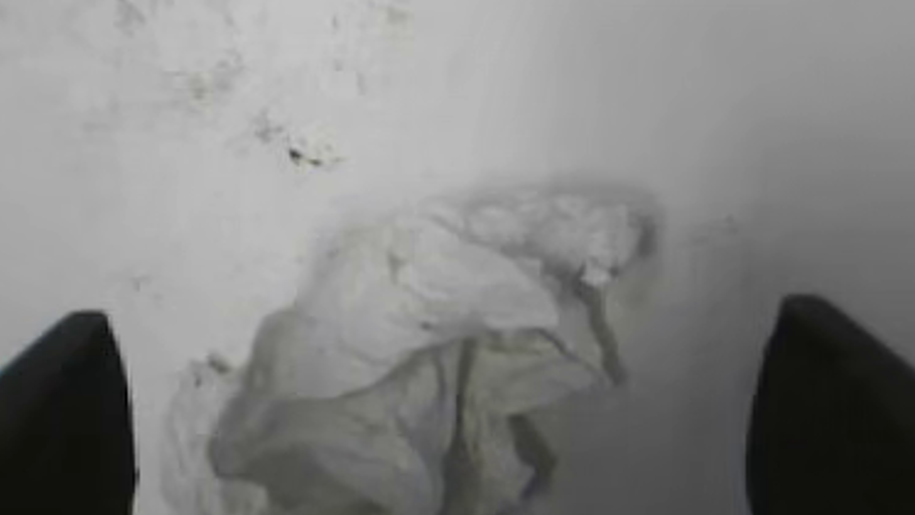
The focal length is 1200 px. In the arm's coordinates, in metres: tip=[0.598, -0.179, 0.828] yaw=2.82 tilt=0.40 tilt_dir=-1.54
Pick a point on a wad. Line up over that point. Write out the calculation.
Wad: pixel (393, 408)
Spot straight below the gripper: (489, 322)
Gap right in the picture ≈ -0.012 m
Gap up in the picture ≈ -0.010 m
Picture right, in the arm's axes = (cos(yaw), sin(yaw)) = (cos(2.82), sin(2.82)) = (-0.949, 0.316)
Picture up, in the arm's axes = (-sin(yaw), cos(yaw)) = (-0.316, -0.949)
Move = gap right · picture right + gap up · picture up = -0.012 · (-0.949, 0.316) + (-0.010) · (-0.316, -0.949) = (0.015, 0.006) m
Goal = tip + move = (0.598, -0.179) + (0.015, 0.006) = (0.613, -0.173) m
Distance to move = √(0.015² + 0.006²) = 0.016 m
Lined up before the move (within 0.02 m)? 0.016 < 0.02, so yes
